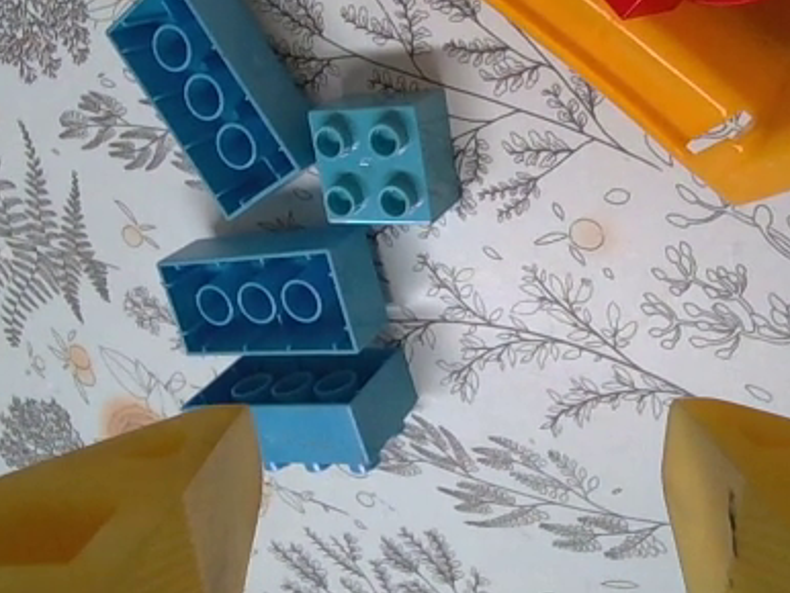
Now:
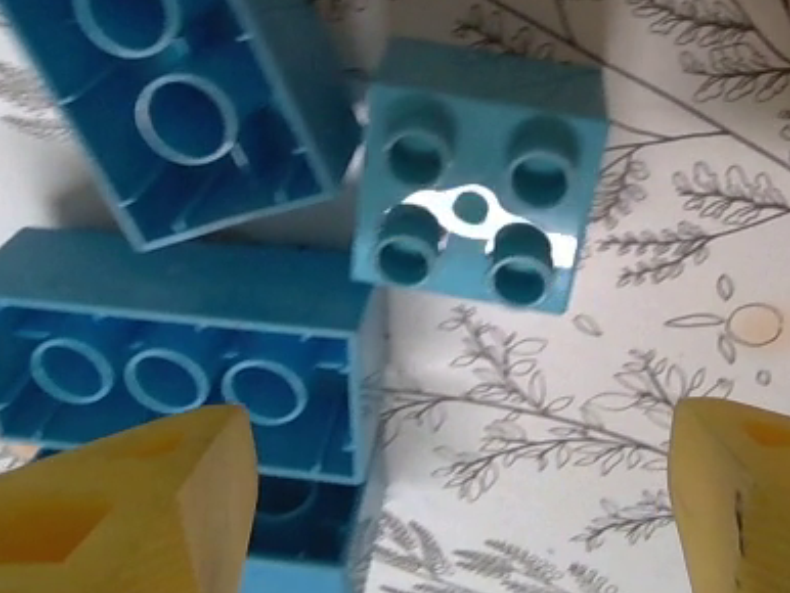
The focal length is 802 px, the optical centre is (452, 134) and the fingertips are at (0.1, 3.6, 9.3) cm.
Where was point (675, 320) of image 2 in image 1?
[539, 240]
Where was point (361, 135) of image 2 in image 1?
[312, 140]
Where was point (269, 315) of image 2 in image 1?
[291, 248]
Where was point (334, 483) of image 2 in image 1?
[345, 355]
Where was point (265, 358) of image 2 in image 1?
[297, 277]
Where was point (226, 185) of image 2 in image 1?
[260, 179]
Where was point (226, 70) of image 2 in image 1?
[249, 119]
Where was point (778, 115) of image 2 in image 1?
[541, 93]
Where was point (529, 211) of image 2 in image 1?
[385, 160]
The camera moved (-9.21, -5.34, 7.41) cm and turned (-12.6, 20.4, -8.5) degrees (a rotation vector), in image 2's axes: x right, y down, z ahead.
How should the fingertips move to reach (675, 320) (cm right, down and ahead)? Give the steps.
In image 1: (539, 240)
Lens distortion: small
Without the rotation = (539, 240) rotated by (12.6, -20.4, 8.5) degrees = (245, 52)
Parallax in x = 245 - 675 = -430 px
Pixels from centre = 245 - 452 = -207 px
Depth = (focal length * move right - pixels from centre * move ahead) / parallax = (802 * (-9.21) - (-207) * 7.41) / (-430) = (-7386.42 - (-1533.87)) / (-430) = -5852.55 / (-430) = 13.6 cm
Right of the camera = (x - centre x) * depth / focal length = (675 - 452) * 13.6 / 802 = 3.8 cm
Down from the camera = (y - centre y) * depth / focal length = (320 - 134) * 13.6 / 802 = 3.2 cm
From the fingertips = (right, down, depth) - fingertips = (3.8, 3.2, 13.6) - (0.1, 3.6, 9.3) = (3.7, -0.4, 4.3) cm
If I closed now, would that point be between the fingertips? no
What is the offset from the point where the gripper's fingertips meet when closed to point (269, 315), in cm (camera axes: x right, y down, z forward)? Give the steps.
In image 1: (291, 248)
Lens distortion: small
Without the rotation = (291, 248) rotated by (12.6, -20.4, 8.5) degrees = (-47, 21)
Parallax in x = -47 - 269 = -316 px
Pixels from centre = -47 - 452 = -499 px
Depth = (focal length * move right - pixels from centre * move ahead) / parallax = (802 * (-9.21) - (-499) * 7.41) / (-316) = (-7386.42 - (-3697.59)) / (-316) = -3688.83 / (-316) = 11.7 cm
Right of the camera = (x - centre x) * depth / focal length = (269 - 452) * 11.7 / 802 = -2.7 cm
Down from the camera = (y - centre y) * depth / focal length = (315 - 134) * 11.7 / 802 = 2.6 cm
From the fingertips = (right, down, depth) - fingertips = (-2.7, 2.6, 11.7) - (0.1, 3.6, 9.3) = (-2.8, -1.0, 2.4) cm
If I closed now, would that point be between the fingertips? no
